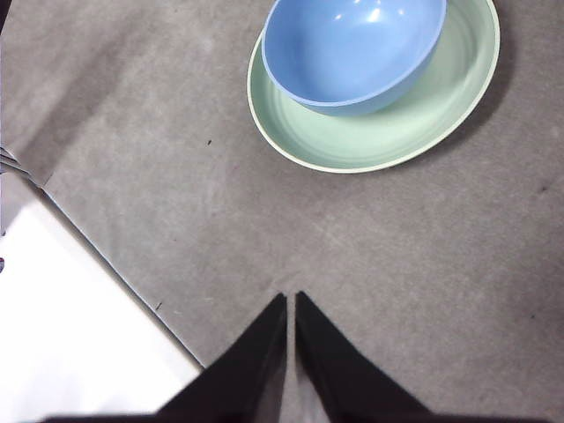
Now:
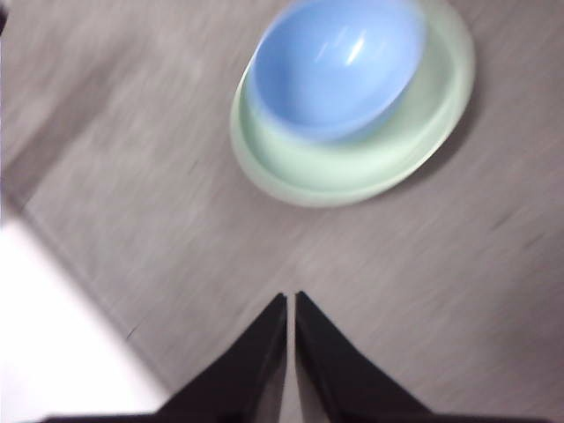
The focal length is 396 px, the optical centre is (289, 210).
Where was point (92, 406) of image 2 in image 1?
[121, 383]
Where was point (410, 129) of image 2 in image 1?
[437, 91]
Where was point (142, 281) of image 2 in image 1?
[164, 258]
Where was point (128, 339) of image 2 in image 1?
[154, 315]
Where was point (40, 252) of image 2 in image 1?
[61, 233]
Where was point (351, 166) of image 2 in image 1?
[375, 133]
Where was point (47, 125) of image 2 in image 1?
[60, 105]
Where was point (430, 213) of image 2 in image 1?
[461, 179]
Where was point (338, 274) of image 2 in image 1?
[365, 245]
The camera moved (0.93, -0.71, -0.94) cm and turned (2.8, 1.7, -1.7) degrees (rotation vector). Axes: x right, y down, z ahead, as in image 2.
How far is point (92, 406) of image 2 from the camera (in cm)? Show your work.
Match in image 1: (121, 383)
Lens distortion: small
Without the rotation = (121, 383) rotated by (-2.8, -1.7, 1.7) degrees = (97, 404)
Shift in x = 97 - 92 = 5 px, too small to triangulate
Depth by eye ≈ 33.9 cm
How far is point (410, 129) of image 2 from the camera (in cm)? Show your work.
Match in image 1: (437, 91)
Lens distortion: small
Without the rotation = (437, 91) rotated by (-2.8, -1.7, 1.7) degrees = (425, 117)
Shift in x = 425 - 410 = 15 px
Pixels from centre = 425 - 289 = 136 px
Depth = (focal length × move right - pixels from centre × move ahead) / shift = (396 × 0.93 - 136 × (-0.94)) / 15 = (368.28 - (-127.84)) / 15 = 496.12 / 15 = 33.1 cm
